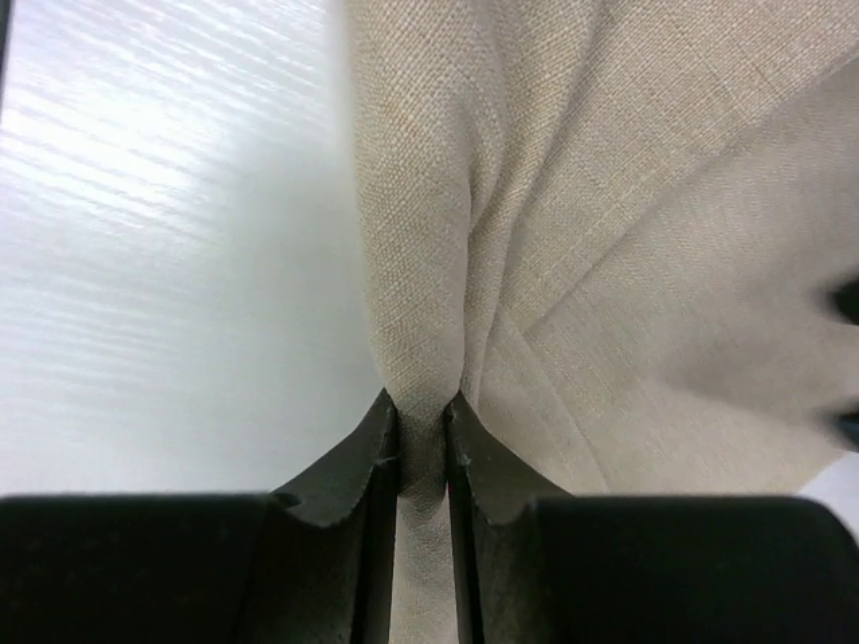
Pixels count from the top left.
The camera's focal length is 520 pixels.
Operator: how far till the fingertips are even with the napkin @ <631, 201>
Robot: About 0.035 m along the axis.
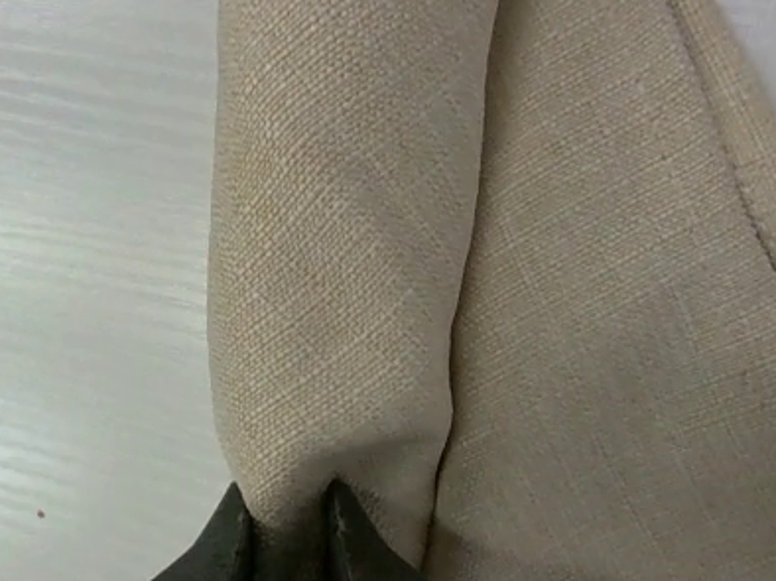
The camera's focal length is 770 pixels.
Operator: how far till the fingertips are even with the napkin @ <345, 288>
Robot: About 0.013 m along the axis.
